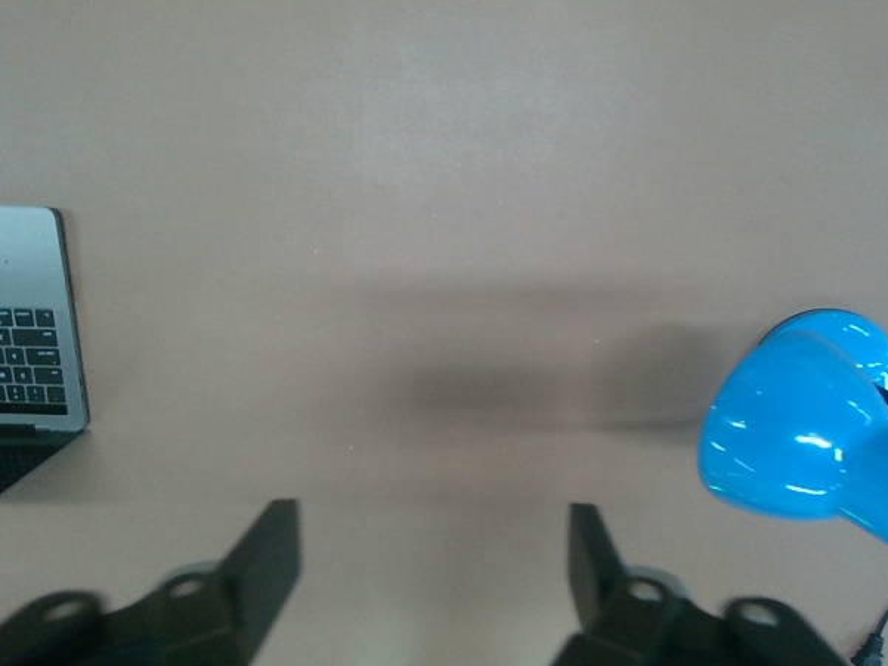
<question>How far is it, along the gripper's heading, from the fingertips to the lamp at (800, 443)?
a. 5 inches
b. 3 inches</question>
<answer>a</answer>
<question>How far is the lamp at (800, 443) displaced sideways from the gripper fingers?
a. 7 inches to the left
b. 7 inches to the right</question>
<answer>b</answer>
